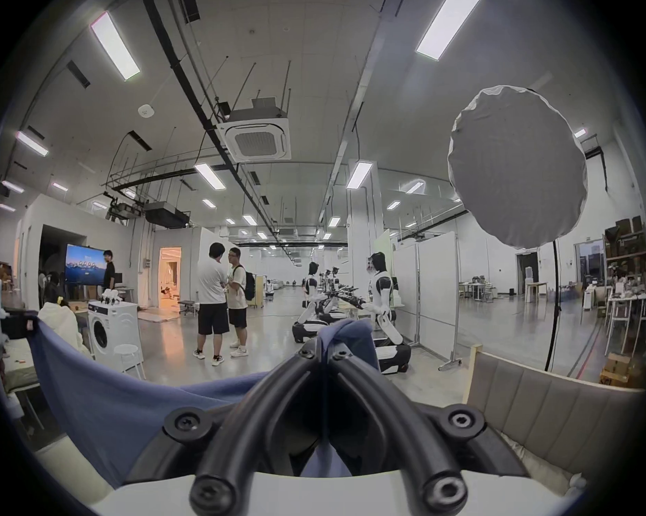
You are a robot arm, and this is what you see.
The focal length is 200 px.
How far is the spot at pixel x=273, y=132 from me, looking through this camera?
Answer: 240 cm, roughly.
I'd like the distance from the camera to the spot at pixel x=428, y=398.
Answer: 144 cm from the camera.
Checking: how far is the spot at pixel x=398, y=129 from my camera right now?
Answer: I'd say 441 cm.
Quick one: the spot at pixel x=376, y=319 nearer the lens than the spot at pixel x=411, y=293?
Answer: yep
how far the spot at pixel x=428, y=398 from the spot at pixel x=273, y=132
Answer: Somewhere around 379 cm.
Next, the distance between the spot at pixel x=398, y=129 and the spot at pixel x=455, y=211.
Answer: Just about 530 cm.
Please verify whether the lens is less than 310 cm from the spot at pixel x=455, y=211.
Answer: nope
